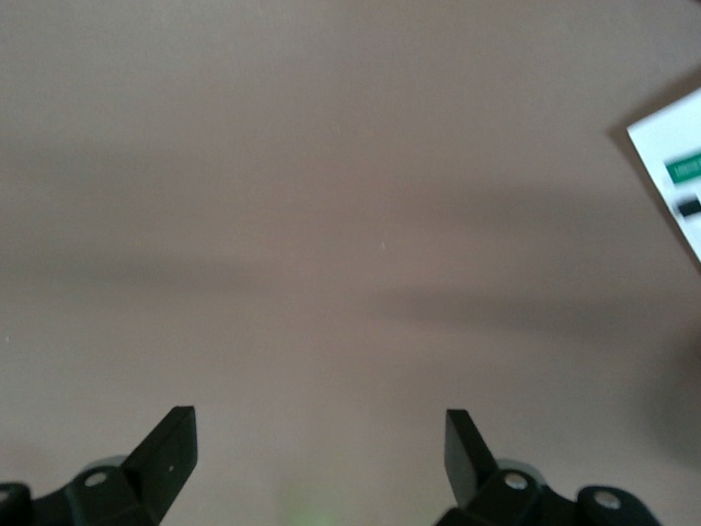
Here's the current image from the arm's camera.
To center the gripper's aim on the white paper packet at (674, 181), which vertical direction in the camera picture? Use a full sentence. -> Aiming the end effector at the white paper packet at (674, 181) requires, in the camera image, a move up.
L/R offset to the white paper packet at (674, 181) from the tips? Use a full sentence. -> The arm's lateral step to align the jaws with the white paper packet at (674, 181) is 264 mm to the right.
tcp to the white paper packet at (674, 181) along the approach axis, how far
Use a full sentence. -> Along the tool axis, the white paper packet at (674, 181) sits beyond the tool tip by 176 mm.
